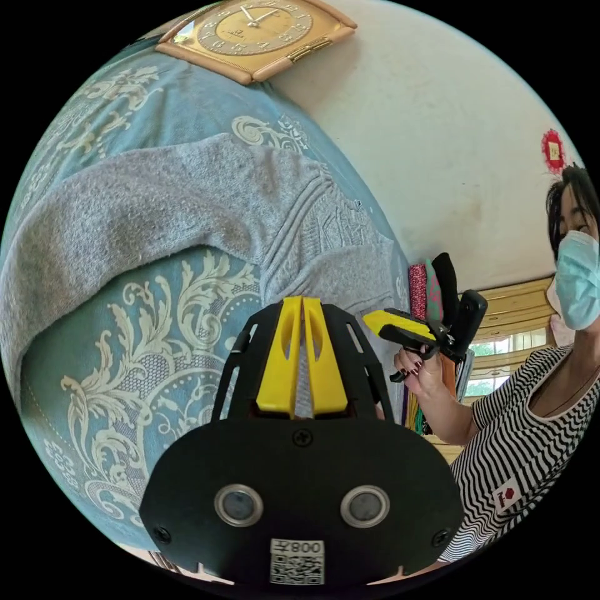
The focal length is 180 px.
In terms of distance from the camera, does pixel (x=160, y=232) exceed pixel (x=250, y=389)? Yes or no?
Yes
Does pixel (x=193, y=365) or pixel (x=213, y=257) sit farther from the camera?
Pixel (x=213, y=257)
How far does the camera sit from pixel (x=350, y=191) (millimeters)?
Approx. 454 millimetres
